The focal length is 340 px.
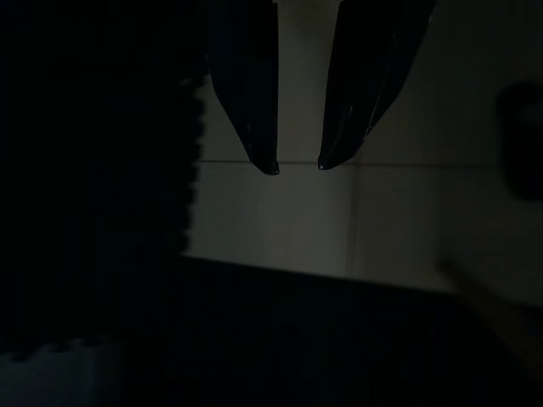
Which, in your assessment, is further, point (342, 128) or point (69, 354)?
point (69, 354)

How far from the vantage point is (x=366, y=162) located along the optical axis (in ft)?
2.169

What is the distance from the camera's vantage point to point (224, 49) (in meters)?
0.066

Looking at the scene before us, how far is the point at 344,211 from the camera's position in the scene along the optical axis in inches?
26.60

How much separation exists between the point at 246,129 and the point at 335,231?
0.621 meters

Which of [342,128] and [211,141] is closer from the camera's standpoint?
[342,128]

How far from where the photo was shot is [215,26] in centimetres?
6.3

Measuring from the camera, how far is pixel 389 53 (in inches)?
2.56

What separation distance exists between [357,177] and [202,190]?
0.363 metres

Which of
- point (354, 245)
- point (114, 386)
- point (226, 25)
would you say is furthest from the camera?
point (114, 386)

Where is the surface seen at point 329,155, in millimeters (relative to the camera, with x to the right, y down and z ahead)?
(15, -14, 89)

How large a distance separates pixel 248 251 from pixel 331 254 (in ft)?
0.622

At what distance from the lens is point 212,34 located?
6.4 centimetres

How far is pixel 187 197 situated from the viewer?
0.802 m

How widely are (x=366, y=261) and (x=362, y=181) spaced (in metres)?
0.156

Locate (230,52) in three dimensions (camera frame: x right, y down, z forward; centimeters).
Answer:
(-0.8, -3.1, 6.6)

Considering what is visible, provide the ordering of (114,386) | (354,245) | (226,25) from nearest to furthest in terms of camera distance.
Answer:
(226,25) < (354,245) < (114,386)

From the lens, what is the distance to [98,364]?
812 millimetres

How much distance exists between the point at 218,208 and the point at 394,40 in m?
0.743

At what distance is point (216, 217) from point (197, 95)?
0.295 meters

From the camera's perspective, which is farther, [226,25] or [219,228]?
[219,228]

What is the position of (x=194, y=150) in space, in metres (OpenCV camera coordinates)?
(-0.182, -0.140, 0.804)

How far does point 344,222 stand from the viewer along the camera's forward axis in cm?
67.5
